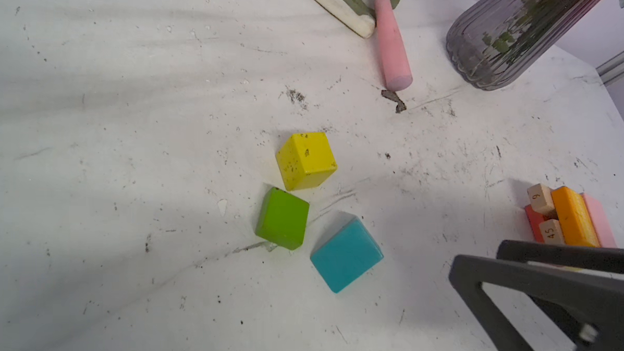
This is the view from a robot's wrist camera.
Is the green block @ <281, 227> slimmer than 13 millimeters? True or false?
False.

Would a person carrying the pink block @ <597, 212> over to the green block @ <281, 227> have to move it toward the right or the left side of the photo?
left

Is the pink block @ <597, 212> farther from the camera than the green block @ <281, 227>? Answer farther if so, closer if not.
farther

